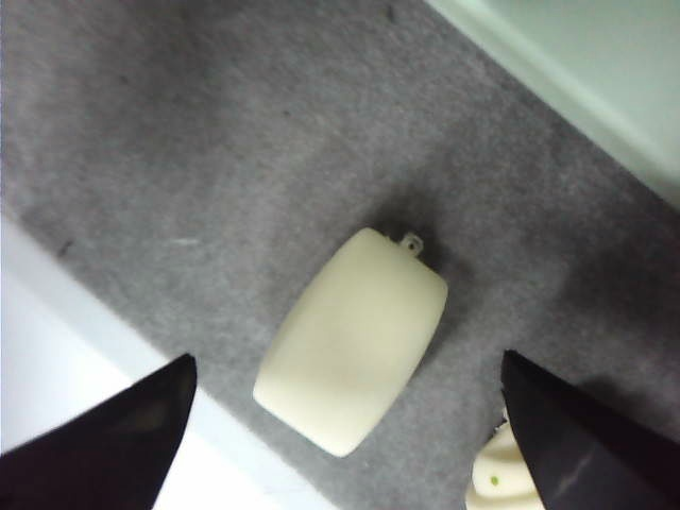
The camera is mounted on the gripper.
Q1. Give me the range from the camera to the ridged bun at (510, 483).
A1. Roughly 13.8 centimeters.

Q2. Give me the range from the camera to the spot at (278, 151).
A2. Roughly 15.7 centimeters.

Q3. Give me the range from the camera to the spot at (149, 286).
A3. Roughly 17.8 centimeters.

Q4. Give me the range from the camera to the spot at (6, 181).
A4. Roughly 18.3 centimeters.

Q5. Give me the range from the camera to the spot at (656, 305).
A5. Roughly 14.0 centimeters.

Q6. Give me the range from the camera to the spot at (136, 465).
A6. Roughly 9.5 centimeters.

